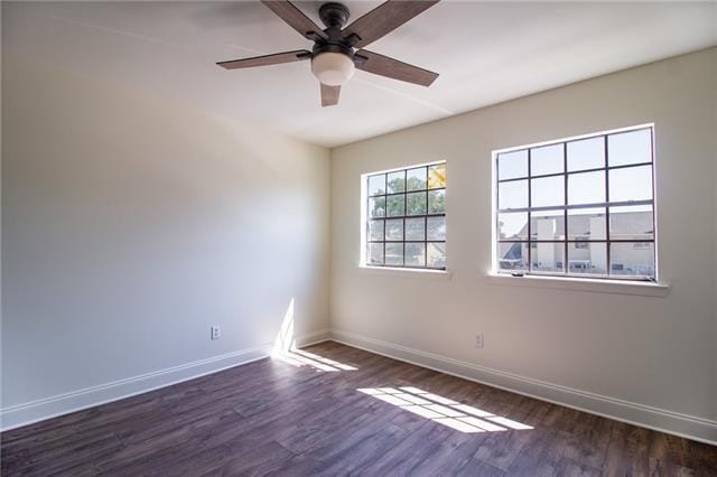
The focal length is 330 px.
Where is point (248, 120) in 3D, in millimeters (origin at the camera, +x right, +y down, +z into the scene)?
(-1179, -1262, 3545)

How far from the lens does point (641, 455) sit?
2.06 metres

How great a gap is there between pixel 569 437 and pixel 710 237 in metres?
1.61

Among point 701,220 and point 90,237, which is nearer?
point 701,220

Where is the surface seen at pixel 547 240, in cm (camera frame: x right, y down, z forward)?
(164, 1, 289)

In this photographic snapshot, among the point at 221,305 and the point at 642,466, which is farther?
the point at 221,305

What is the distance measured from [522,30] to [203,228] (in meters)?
3.05

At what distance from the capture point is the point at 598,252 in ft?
8.64

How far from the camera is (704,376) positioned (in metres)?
2.18

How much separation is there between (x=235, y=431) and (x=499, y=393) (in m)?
2.16

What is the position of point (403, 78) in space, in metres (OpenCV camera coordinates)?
(0.28, -0.99, 2.06)

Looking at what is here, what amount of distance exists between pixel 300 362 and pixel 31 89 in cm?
322

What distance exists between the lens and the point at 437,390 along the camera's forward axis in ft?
9.71

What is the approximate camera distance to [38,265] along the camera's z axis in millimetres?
2410

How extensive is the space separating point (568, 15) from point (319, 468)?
9.70 feet

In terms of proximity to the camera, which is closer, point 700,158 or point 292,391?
point 700,158

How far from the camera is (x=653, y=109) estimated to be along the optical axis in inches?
93.1

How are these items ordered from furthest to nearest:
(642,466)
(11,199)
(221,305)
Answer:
(221,305) → (11,199) → (642,466)

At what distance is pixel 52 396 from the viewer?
8.05 ft

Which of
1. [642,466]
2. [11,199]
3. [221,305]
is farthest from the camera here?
[221,305]

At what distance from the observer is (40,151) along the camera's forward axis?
7.97ft

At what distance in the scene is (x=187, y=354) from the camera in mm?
3158

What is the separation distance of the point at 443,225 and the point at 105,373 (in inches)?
130
